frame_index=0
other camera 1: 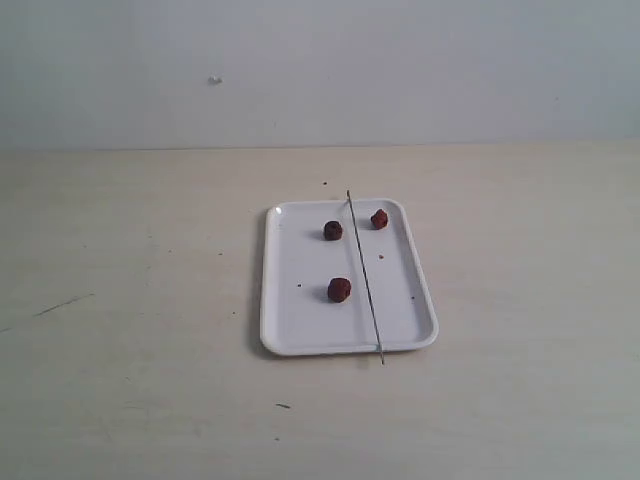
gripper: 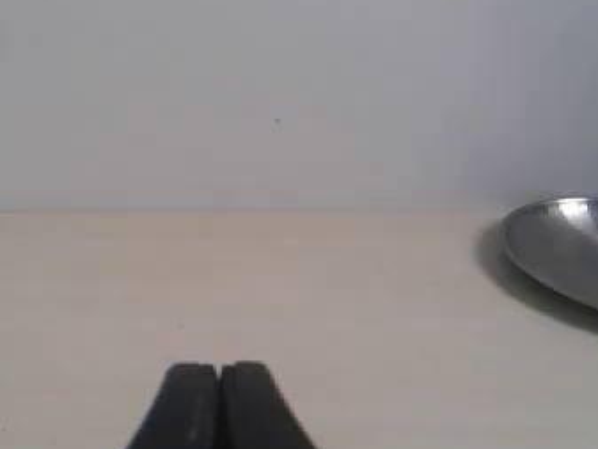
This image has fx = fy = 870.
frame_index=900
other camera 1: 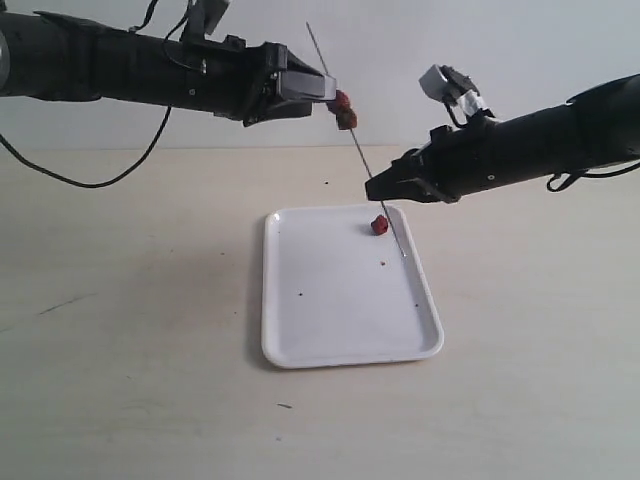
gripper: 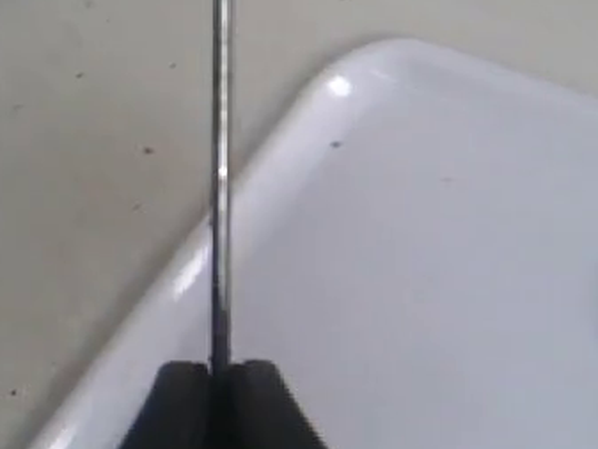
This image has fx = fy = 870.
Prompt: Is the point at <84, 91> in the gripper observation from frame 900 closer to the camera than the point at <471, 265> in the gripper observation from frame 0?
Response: Yes

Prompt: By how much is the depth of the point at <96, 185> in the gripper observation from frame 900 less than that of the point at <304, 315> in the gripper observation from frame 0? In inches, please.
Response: 9.0 inches

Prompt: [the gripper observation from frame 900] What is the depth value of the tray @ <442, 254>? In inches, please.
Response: 9.9 inches

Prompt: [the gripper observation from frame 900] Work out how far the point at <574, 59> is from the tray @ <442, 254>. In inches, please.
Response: 2.7 inches

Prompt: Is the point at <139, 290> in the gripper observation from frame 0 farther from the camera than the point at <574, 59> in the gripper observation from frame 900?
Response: Yes

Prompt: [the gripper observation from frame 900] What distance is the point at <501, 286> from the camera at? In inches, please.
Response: 9.4 inches

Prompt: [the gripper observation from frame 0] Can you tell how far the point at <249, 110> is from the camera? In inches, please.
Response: 25.1 inches

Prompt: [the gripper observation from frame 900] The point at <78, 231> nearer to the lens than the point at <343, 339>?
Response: No

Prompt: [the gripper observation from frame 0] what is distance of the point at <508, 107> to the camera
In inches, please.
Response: 26.4 inches

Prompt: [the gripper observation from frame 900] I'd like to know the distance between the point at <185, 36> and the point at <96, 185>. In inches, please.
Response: 2.7 inches

